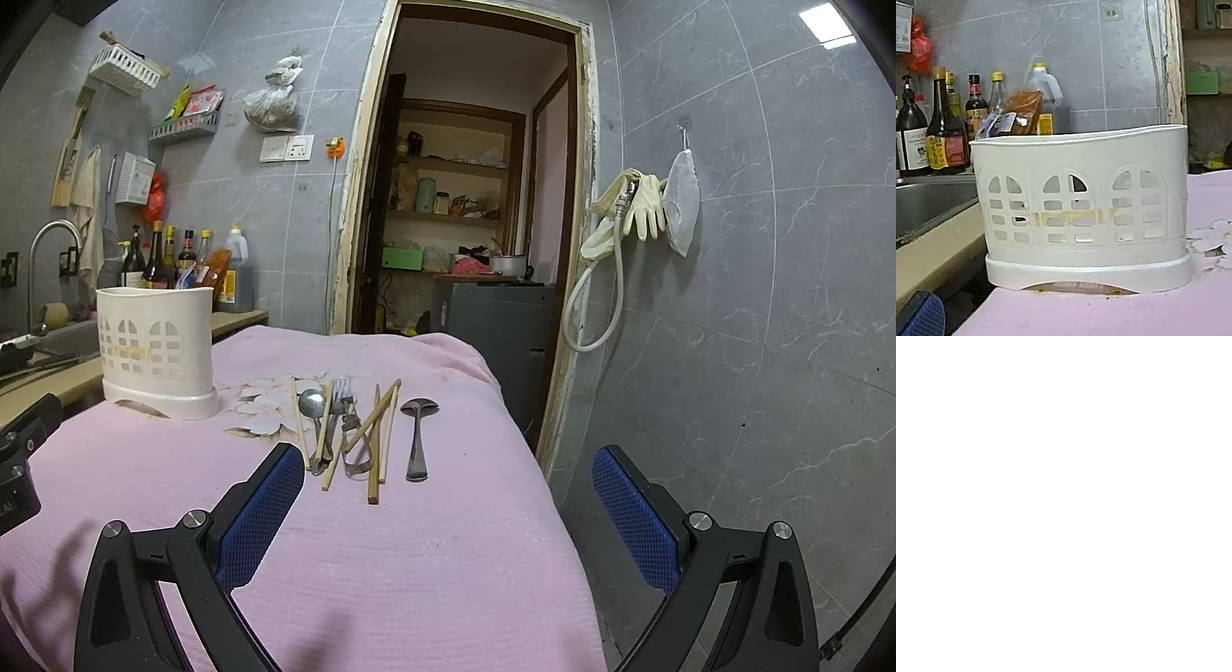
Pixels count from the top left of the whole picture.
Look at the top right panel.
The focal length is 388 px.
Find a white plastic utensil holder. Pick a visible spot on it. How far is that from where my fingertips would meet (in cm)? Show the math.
Where the fingertips would meet: at (1096, 287), depth ≈ 13.1 cm
White plastic utensil holder: at (1086, 206), depth ≈ 29.8 cm
Ahead = object depth − fingertip depth = 29.8 − 13.1 = 16.7 cm
Right of the fingertips ≈ -0.8 cm
Down from the fingertips ≈ -1.9 cm
Distance = √(ahead² + right² + down²) = √(16.7² + (-0.8)² + (-1.9)²) = 16.8 cm
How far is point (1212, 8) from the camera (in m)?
2.044
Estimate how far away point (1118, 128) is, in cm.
100.9
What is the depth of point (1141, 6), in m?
0.923
